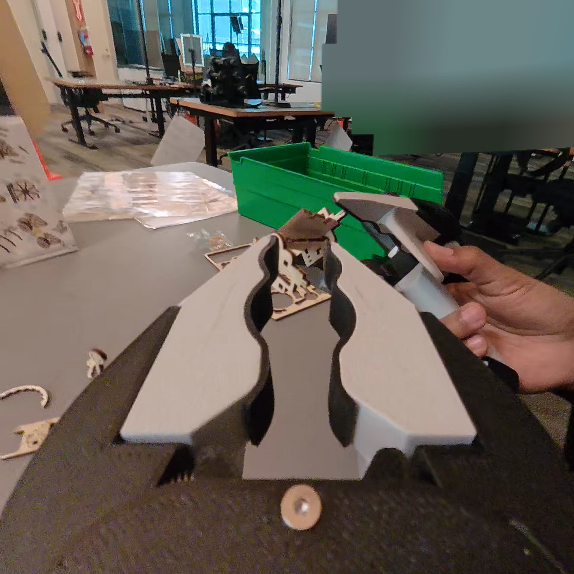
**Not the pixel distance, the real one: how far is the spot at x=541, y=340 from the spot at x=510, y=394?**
18.5 centimeters.

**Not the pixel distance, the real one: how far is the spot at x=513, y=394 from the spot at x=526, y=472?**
1.7 centimeters.

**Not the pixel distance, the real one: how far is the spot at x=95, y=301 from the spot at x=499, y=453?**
38.6 centimeters.

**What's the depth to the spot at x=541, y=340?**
21.1 centimeters.

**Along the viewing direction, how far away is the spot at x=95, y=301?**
36.6 centimeters.

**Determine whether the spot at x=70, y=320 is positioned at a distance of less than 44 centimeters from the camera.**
Yes.

